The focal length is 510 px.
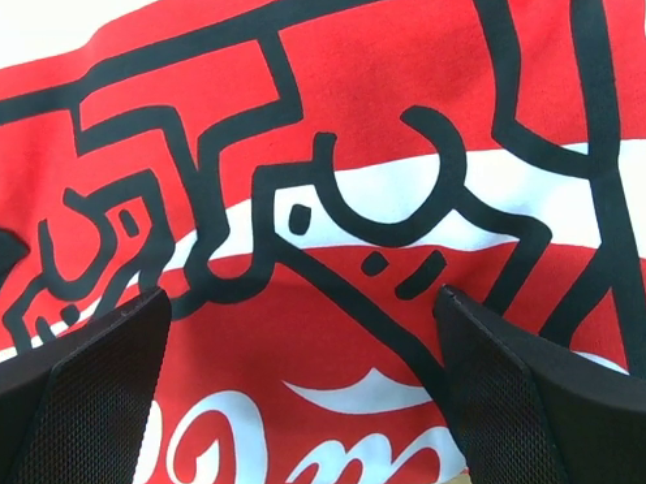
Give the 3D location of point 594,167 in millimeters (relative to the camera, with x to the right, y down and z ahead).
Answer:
(69, -19, 130)

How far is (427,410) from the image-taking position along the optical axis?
146 mm

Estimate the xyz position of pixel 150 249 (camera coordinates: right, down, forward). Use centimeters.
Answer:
(-5.7, 0.2, 17.0)

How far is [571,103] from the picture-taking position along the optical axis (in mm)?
130

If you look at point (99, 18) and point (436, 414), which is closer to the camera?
point (436, 414)

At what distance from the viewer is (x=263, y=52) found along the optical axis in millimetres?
145

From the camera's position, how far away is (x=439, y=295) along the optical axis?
14.6cm

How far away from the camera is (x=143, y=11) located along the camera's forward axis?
6.42 inches

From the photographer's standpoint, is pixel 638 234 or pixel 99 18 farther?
pixel 99 18

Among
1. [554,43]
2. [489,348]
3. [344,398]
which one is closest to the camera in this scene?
[489,348]

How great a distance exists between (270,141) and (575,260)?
89 millimetres

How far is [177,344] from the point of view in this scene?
159 mm

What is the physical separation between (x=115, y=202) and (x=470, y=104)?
11.8cm

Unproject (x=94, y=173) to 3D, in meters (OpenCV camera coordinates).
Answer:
(-0.078, -0.023, 0.172)

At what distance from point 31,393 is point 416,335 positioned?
0.10 m

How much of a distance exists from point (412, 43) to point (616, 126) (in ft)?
0.18

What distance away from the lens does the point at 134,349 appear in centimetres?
12.5

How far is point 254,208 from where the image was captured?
152 mm

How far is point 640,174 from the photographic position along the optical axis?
132mm

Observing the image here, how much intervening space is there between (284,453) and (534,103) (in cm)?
12.2

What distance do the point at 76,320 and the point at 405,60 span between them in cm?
14.3

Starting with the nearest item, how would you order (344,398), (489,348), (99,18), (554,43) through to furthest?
(489,348)
(554,43)
(344,398)
(99,18)
